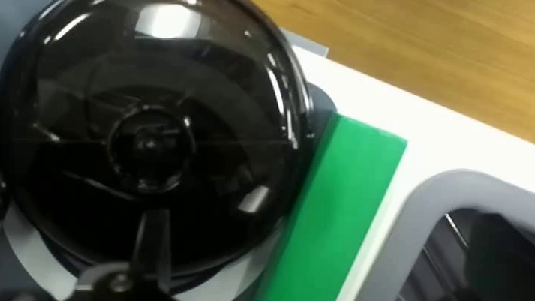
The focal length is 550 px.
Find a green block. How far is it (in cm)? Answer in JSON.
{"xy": [331, 226], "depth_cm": 21.5}
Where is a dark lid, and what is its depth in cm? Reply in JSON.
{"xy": [154, 118], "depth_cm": 20.3}
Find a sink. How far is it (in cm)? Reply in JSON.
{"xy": [417, 223], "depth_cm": 22.9}
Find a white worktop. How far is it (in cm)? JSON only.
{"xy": [489, 152], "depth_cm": 22.4}
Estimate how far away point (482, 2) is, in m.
0.718
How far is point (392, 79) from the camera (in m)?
0.738
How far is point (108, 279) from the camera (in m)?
0.116
